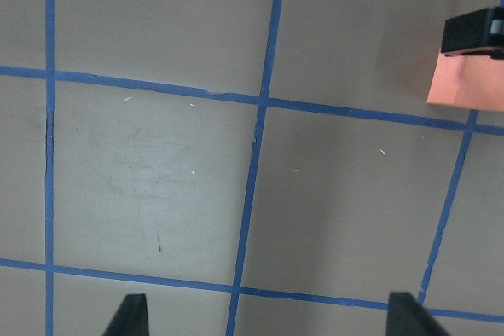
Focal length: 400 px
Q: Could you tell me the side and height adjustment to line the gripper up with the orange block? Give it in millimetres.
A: Right by 202 millimeters, up by 107 millimeters
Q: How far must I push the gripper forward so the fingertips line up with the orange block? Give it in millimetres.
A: 257 millimeters
